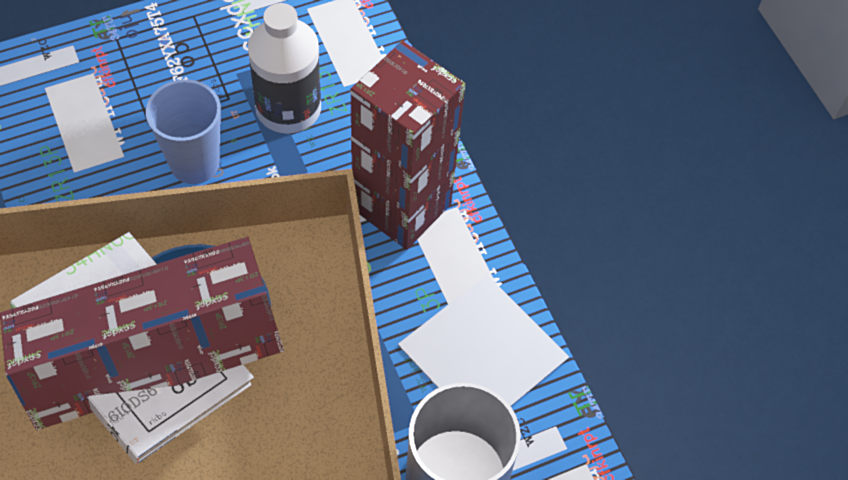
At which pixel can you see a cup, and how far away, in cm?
[183, 120], 122.6 cm

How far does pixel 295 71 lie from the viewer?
1.187 m

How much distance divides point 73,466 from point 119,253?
0.610 ft

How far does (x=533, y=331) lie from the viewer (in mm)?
1174

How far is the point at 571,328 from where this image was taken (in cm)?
221.0

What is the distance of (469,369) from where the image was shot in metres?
1.153

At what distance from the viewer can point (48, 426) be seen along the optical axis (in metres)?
1.064

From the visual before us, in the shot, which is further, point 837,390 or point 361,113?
point 837,390

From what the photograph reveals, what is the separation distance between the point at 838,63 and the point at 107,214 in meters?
1.623

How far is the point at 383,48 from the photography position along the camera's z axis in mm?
1326

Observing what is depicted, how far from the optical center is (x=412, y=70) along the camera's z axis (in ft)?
3.510

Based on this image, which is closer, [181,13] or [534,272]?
[181,13]

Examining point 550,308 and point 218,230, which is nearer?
point 218,230

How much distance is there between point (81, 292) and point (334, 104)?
344mm

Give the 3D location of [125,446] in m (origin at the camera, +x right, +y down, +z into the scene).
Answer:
(-0.242, 0.167, 1.046)

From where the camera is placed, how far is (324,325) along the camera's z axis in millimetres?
1168

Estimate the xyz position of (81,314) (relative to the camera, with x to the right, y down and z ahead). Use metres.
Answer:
(-0.278, 0.060, 1.049)

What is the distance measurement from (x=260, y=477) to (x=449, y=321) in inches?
8.68
